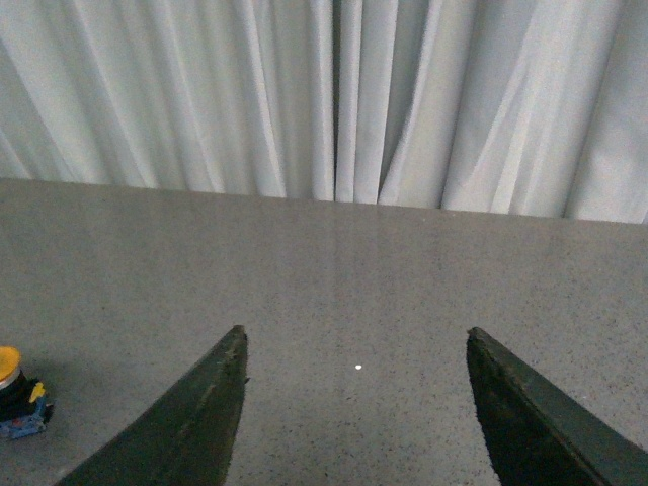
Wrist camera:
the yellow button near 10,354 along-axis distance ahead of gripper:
0.157 meters
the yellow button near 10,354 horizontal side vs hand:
Left
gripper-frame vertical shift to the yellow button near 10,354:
Down 0.164 meters
